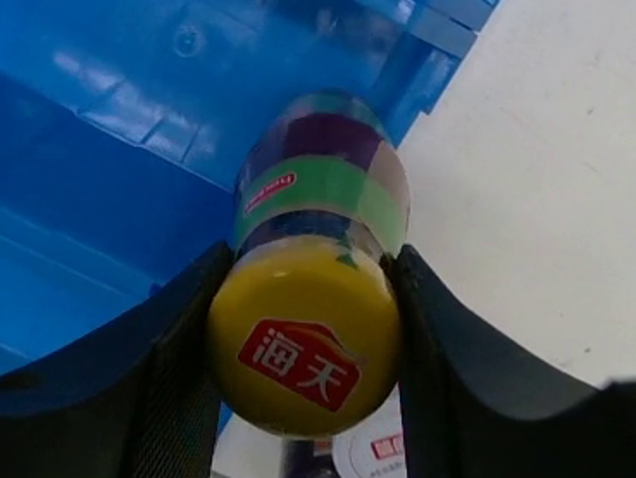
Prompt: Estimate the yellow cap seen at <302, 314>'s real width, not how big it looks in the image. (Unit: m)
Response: Around 0.031 m, I'd say.

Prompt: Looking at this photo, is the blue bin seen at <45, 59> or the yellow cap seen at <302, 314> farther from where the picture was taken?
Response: The blue bin is the farther one.

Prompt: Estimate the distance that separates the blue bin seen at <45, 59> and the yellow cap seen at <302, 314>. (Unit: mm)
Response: Just about 289 mm.

